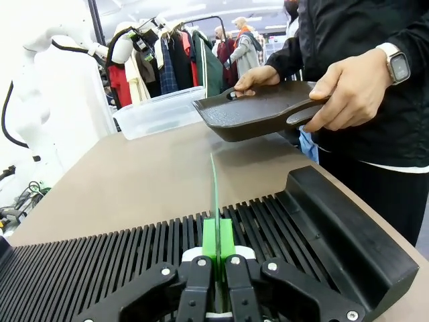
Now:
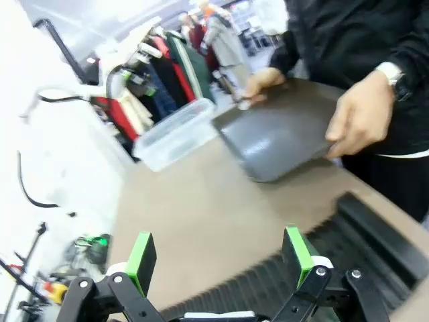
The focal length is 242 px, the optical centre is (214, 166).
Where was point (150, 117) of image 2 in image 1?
hidden
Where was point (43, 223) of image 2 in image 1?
[14, 168]
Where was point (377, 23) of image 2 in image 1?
[383, 15]
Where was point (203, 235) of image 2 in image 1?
[137, 190]
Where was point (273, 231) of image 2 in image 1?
[210, 198]
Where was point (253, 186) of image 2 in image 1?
[211, 160]
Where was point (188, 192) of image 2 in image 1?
[146, 157]
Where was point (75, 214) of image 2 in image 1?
[40, 159]
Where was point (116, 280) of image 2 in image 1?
on the gripper
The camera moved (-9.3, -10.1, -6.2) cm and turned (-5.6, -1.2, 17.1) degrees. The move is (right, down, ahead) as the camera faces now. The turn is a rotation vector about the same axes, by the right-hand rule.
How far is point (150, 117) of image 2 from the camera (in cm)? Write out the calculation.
Match in image 1: hidden, so can't triangulate
Estimated depth: about 203.4 cm
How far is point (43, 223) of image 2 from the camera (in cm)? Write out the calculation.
Match in image 1: (14, 168)
Lens distortion: too large to triangulate
Estimated depth: about 122.5 cm
